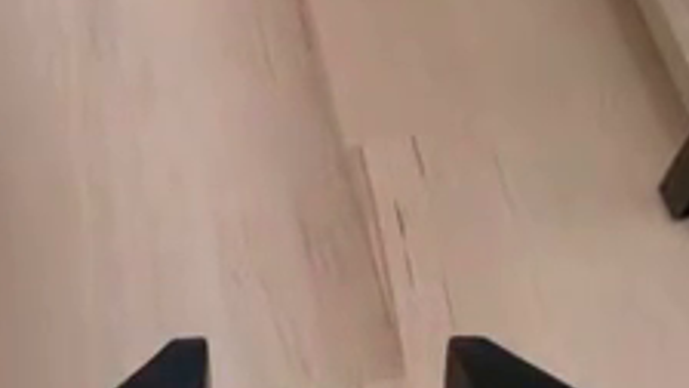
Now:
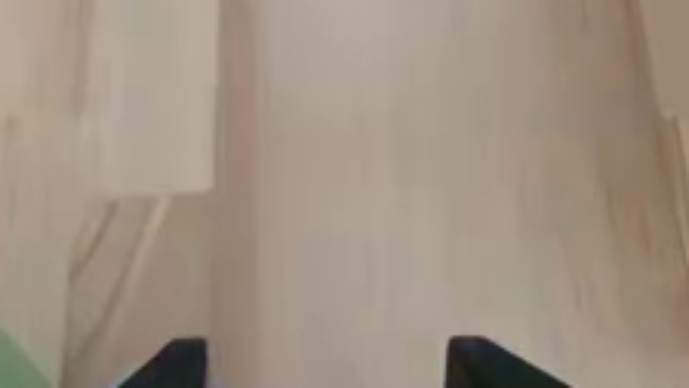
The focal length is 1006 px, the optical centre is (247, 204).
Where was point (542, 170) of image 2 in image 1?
[240, 216]
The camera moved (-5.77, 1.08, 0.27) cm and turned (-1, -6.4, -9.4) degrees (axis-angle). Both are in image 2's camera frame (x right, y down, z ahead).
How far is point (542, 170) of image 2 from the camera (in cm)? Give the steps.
Match in image 1: (240, 216)
Lens distortion: small
Corrected for the turn = (240, 216) rotated by (1, 6.4, 9.4) degrees = (352, 206)
Disparity in x = 352 - 542 = -190 px
Pixels from centre = 352 - 247 = 105 px
Depth = (focal length × move right - pixels from centre × move ahead) / disparity = (1006 × (-5.77) - 105 × 0.27) / (-190) = (-5804.62 - 28.35) / (-190) = -5832.97 / (-190) = 30.7 cm
